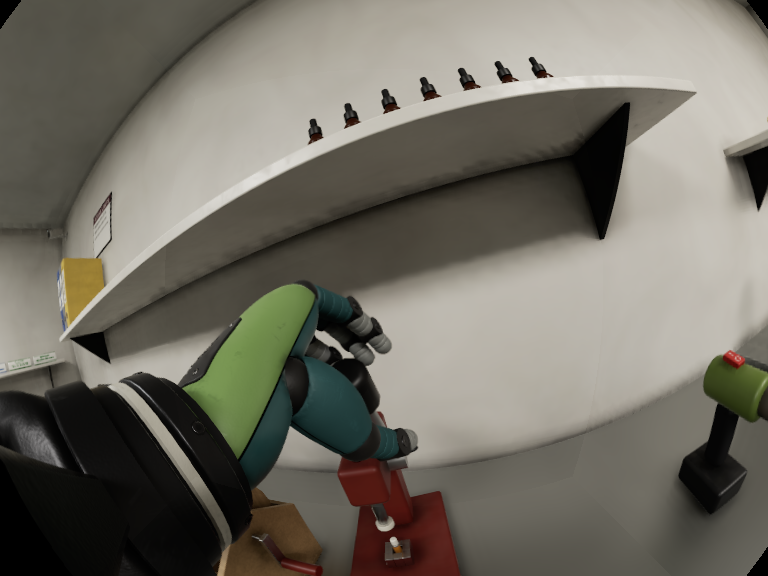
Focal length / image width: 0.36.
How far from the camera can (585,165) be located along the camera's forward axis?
39.1 cm

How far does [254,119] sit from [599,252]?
0.869 metres

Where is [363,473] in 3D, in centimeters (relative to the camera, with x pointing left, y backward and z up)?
(2.2, -25.2, -19.8)

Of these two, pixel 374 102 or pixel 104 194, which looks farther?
pixel 104 194

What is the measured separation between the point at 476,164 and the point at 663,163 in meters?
0.495

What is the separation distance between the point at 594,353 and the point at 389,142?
538mm

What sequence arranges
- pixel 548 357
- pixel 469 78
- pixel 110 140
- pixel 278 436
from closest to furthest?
1. pixel 278 436
2. pixel 469 78
3. pixel 548 357
4. pixel 110 140

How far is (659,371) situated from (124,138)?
2.171 metres

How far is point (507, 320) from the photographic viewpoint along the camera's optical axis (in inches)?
19.12

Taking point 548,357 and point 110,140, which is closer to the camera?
point 548,357

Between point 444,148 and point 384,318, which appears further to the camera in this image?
point 384,318

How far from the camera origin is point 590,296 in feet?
1.444

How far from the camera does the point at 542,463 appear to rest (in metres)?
0.416

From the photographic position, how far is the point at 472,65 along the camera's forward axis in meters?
0.455

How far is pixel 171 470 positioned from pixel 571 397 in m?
0.634

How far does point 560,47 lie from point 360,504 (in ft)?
3.113

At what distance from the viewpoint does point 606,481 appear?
0.286 meters

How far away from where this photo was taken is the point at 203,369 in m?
0.073

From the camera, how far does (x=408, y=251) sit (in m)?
0.522

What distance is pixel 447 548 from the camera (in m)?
0.276

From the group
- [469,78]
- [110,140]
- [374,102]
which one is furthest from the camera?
[110,140]

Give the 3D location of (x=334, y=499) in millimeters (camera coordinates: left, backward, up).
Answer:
(108, -481, -462)

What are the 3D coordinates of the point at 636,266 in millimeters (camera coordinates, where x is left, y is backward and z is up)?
(-519, -407, 44)
